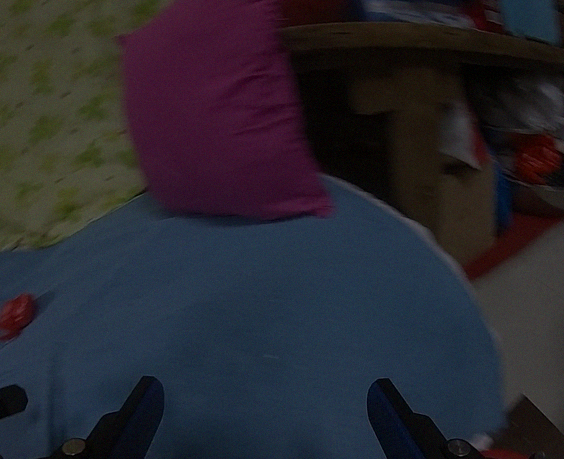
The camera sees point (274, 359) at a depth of 262 mm.
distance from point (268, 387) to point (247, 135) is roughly 271 mm
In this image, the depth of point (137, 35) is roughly 453 mm.
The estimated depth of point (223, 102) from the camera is 356 mm.
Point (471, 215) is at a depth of 790 mm.
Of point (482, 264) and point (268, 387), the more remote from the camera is point (482, 264).
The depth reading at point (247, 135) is 371 mm.
